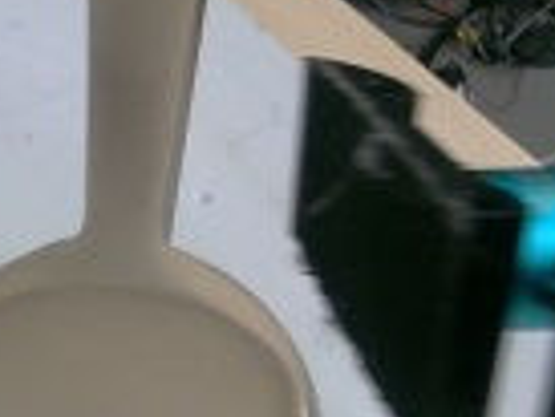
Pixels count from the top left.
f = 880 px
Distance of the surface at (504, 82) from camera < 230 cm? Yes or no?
Yes.

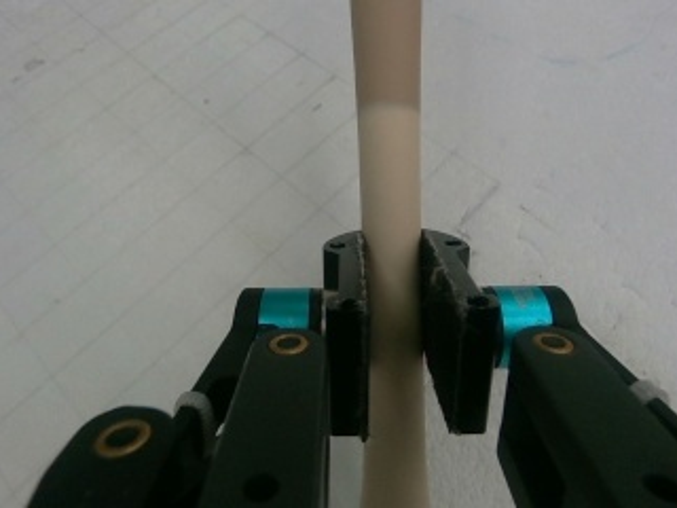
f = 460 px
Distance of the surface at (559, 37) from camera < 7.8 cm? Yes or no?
No.

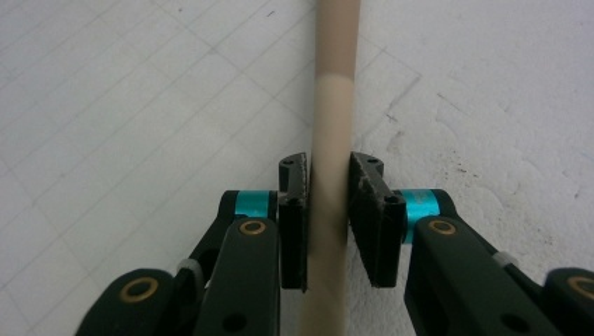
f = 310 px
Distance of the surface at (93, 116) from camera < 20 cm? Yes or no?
Yes.

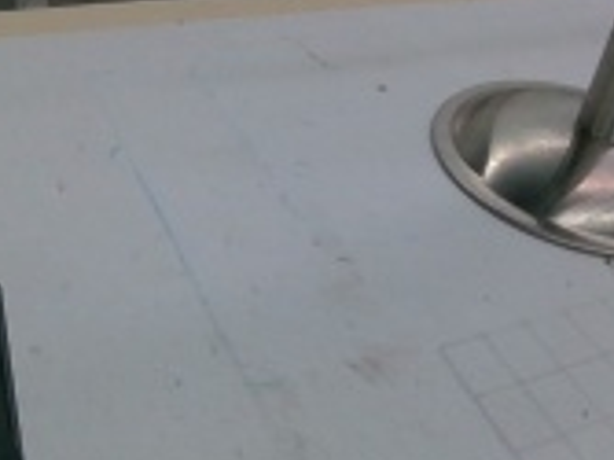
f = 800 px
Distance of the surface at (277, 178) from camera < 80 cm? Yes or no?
Yes.

